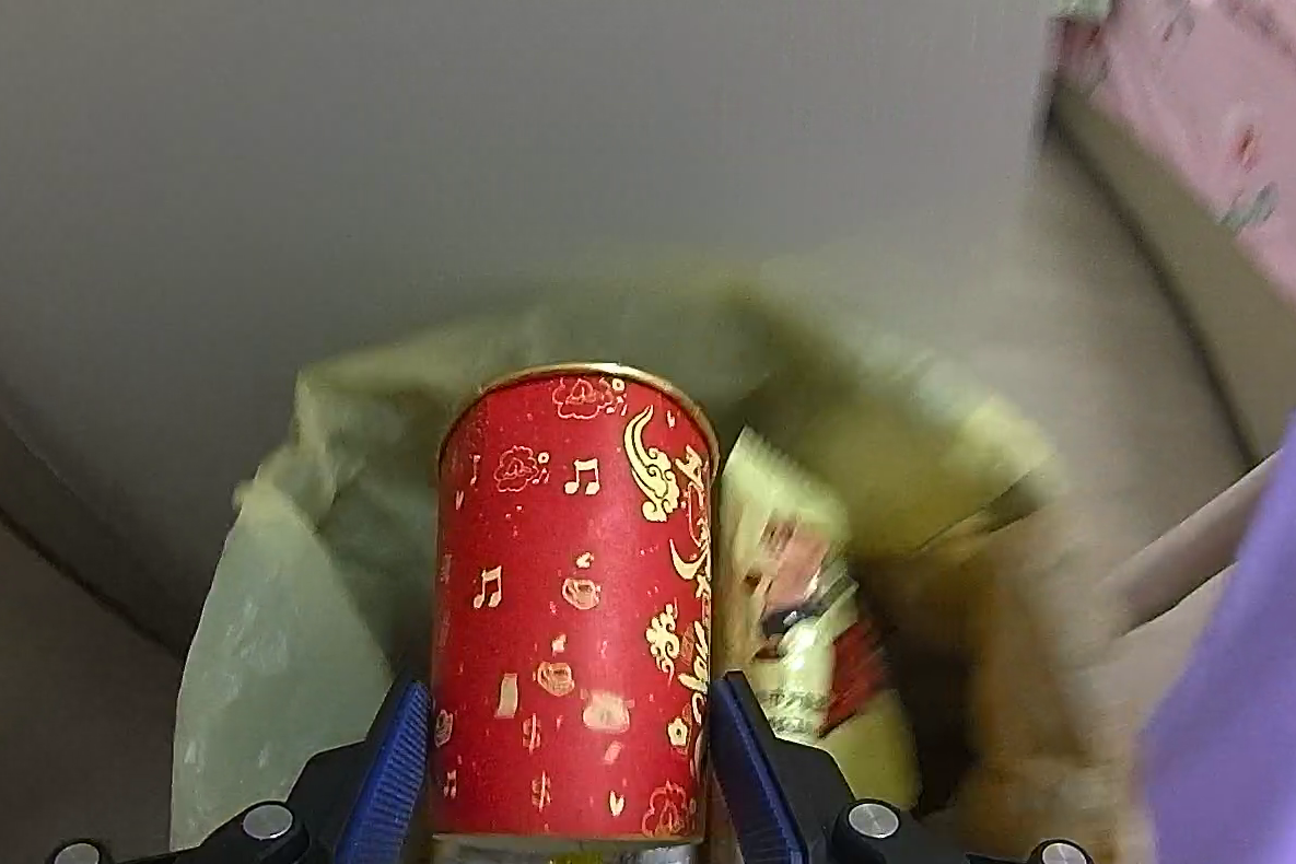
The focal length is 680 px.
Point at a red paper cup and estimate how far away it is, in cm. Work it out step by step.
Location: (576, 476)
Edge pixels: (436, 602), (710, 611)
Apparent size = √((710 − 436)² + (611 − 602)²) = 274 px
Actual size ≈ 4.9 cm
Depth = focal length × actual size / apparent size = 680 × 4.9 / 274 = 12.2 cm
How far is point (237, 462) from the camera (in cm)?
28.9
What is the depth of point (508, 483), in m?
0.12
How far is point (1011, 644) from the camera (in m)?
0.11
